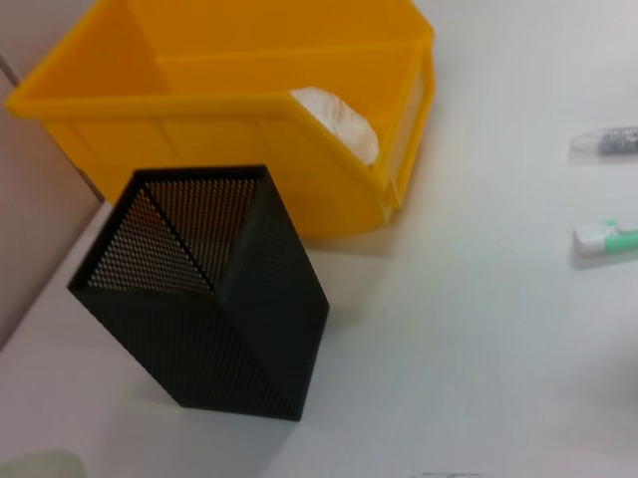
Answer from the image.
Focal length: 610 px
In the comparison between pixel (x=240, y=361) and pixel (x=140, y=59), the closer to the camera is pixel (x=240, y=361).
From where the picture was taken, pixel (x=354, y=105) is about 42.9 centimeters away.
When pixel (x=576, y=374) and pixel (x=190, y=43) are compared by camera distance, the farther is pixel (x=190, y=43).
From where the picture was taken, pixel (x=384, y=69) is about 40.3 centimeters away.
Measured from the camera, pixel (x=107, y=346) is 37.6 centimeters away.
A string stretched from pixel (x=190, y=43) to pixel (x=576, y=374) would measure 33.7 centimeters.
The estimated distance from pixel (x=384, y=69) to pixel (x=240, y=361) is 23.0 centimeters.
